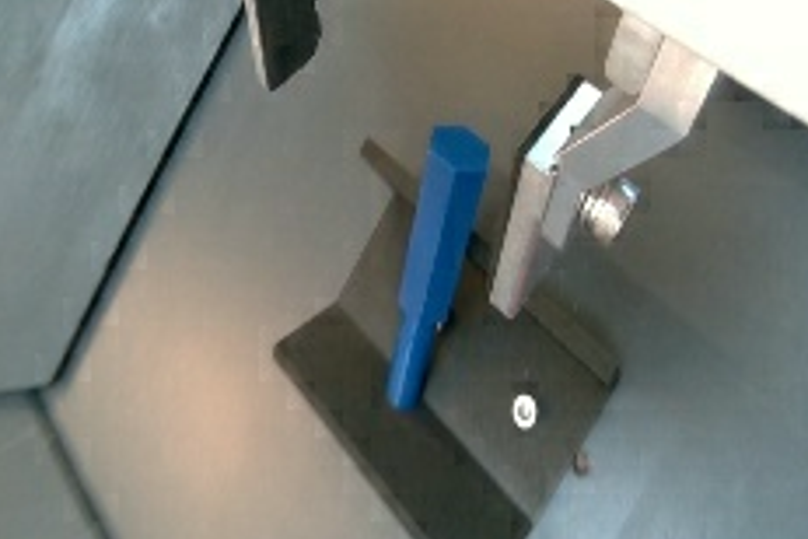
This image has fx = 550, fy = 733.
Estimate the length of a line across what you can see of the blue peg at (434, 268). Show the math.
Real size: about 1.9 cm
Opposite edges: (407, 262), (458, 274)
Size in pixels = sqrt((458 - 407)^2 + (274 - 262)^2) = 52 px
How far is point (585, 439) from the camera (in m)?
0.225
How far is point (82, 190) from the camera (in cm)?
34.0
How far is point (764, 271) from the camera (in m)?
0.208
